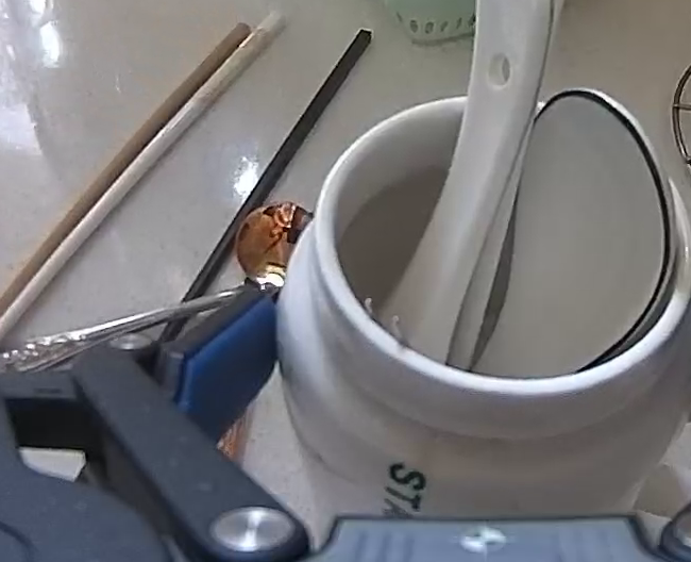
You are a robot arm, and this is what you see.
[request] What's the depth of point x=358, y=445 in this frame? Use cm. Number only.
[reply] 12.4
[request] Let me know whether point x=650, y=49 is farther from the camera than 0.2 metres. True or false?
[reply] true
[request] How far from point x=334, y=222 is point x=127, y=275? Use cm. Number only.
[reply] 17.8
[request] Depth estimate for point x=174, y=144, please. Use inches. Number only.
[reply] 12.9
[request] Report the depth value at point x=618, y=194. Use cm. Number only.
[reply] 13.5
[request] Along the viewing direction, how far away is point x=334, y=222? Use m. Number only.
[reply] 0.128
